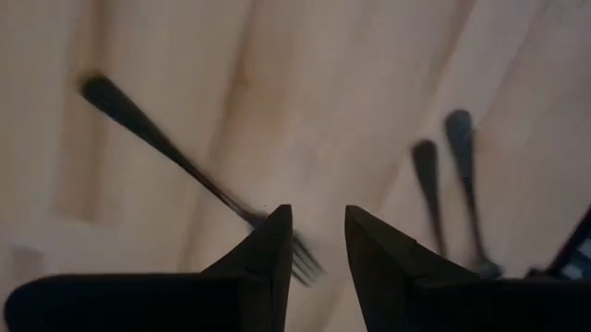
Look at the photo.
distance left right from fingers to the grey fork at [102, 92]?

13.2 centimeters to the left

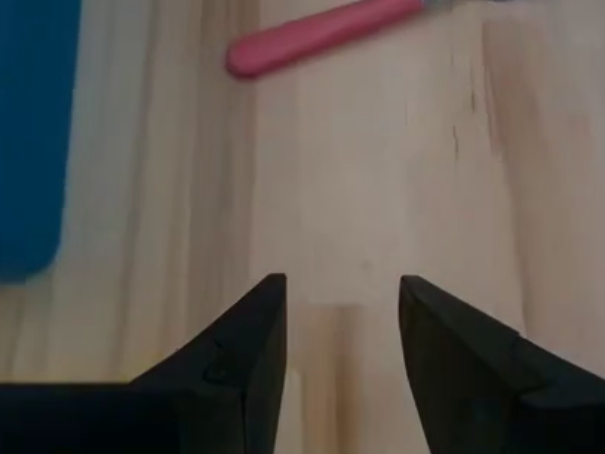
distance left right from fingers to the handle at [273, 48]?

2.8 centimeters to the left

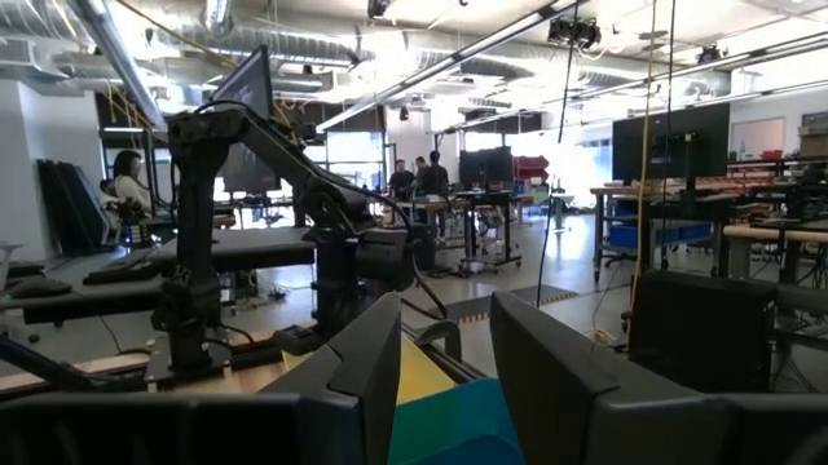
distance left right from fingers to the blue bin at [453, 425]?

3.8 centimeters to the right

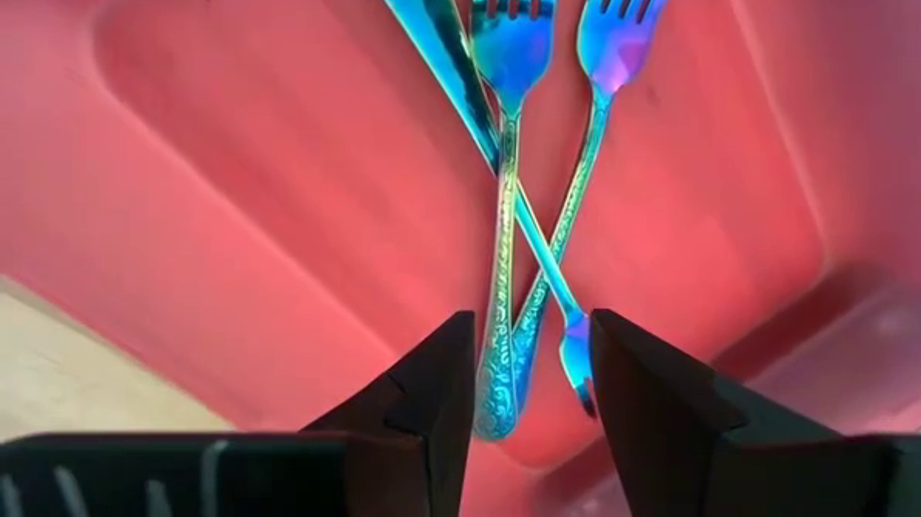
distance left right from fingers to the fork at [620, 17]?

2.9 centimeters to the right

